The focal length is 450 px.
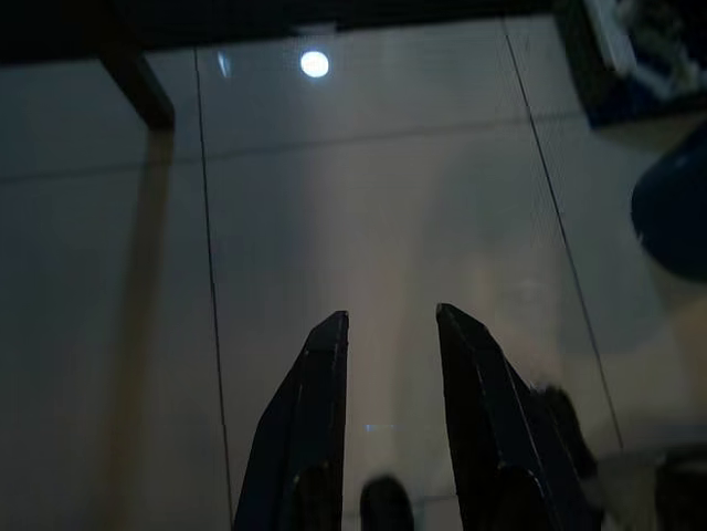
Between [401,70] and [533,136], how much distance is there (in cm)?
27.1

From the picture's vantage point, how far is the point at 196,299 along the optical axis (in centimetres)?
70.3

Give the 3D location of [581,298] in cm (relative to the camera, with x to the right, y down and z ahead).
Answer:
(36.7, 5.7, 73.1)

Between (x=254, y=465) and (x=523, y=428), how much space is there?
43mm

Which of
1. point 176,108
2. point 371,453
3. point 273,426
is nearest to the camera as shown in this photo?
point 273,426

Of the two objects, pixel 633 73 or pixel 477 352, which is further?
pixel 633 73

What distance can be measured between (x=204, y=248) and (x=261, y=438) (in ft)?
2.27

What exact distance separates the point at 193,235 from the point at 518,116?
0.61m

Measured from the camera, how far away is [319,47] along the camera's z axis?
84.4cm

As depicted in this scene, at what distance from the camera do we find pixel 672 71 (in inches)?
31.85

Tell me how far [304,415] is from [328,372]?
1.1cm

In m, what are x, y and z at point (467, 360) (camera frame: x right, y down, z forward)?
(0.022, 0.019, 0.087)

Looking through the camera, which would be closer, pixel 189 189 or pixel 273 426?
pixel 273 426

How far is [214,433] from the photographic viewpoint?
651 mm

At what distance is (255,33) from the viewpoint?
2.761 ft

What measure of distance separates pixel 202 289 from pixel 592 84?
75.4 cm

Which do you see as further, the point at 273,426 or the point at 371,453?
the point at 371,453

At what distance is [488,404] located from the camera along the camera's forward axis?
0.247 feet

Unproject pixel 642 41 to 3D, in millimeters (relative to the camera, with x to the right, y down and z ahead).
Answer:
(520, -404, 813)

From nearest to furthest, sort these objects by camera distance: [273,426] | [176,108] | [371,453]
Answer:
[273,426]
[371,453]
[176,108]

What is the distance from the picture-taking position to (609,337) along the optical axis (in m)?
0.72

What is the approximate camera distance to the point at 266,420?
0.257 feet

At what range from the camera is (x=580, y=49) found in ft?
2.62
